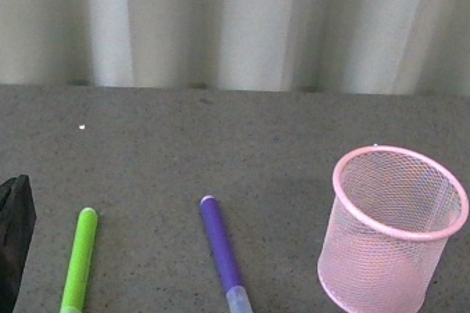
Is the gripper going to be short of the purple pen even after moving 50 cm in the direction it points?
Nope

